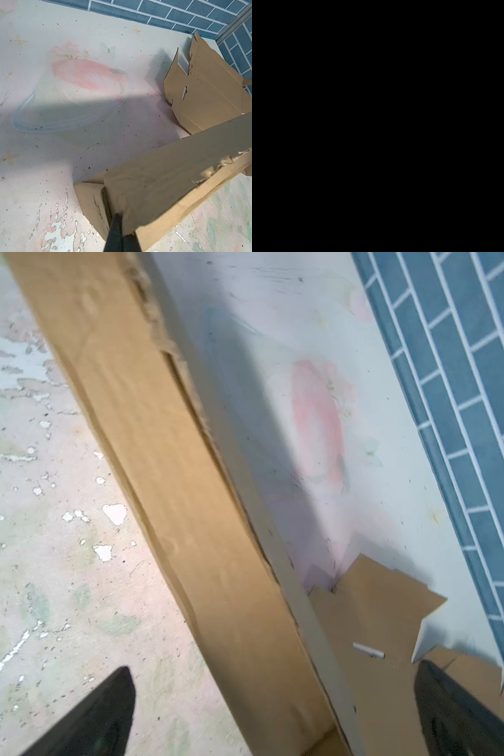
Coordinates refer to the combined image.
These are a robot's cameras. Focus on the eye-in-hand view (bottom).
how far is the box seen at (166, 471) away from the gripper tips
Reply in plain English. Right now, the box seen at (166, 471) is 93 mm from the gripper tips.
